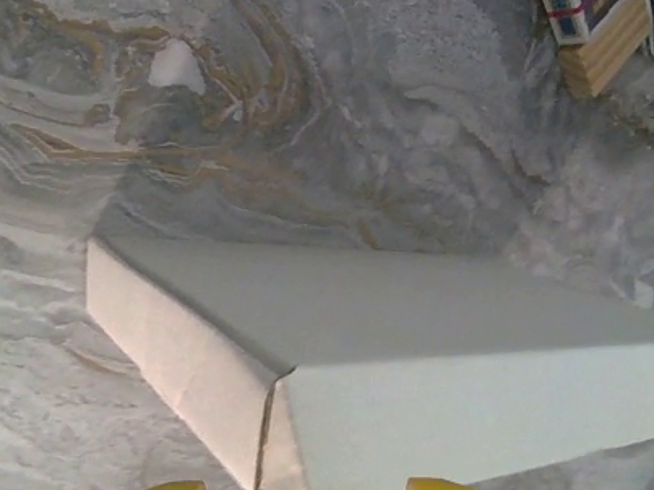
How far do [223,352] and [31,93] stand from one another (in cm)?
12.3

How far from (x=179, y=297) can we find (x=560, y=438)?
0.108m

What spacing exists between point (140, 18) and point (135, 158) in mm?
48

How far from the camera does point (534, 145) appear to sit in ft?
1.151

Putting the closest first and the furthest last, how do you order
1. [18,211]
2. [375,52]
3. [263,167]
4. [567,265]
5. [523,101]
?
[18,211], [263,167], [375,52], [523,101], [567,265]

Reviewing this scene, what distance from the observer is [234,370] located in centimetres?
13.2

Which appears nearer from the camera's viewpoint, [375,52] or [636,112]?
[375,52]

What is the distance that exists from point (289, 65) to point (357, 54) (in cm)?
3.4

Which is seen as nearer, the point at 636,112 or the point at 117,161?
the point at 117,161

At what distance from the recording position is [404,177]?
30.2cm

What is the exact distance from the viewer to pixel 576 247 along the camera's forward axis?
0.391 meters

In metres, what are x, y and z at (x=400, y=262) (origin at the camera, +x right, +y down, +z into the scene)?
(0.031, 0.007, 0.273)

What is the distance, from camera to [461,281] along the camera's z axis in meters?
0.250

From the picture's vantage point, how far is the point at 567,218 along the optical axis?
1.245 ft

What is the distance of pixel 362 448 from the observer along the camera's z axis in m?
0.129

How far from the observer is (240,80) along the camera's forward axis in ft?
0.805

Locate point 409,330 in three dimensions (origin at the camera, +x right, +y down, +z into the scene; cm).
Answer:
(2.1, 2.2, 16.5)

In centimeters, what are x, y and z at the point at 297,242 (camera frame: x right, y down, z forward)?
(-1.3, -0.1, 27.4)

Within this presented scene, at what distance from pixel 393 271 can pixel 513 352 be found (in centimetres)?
9.1

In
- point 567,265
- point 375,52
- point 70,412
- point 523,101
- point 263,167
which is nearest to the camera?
point 70,412

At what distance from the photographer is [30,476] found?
225mm

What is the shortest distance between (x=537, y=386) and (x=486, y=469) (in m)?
0.026

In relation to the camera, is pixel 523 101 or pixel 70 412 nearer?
pixel 70 412
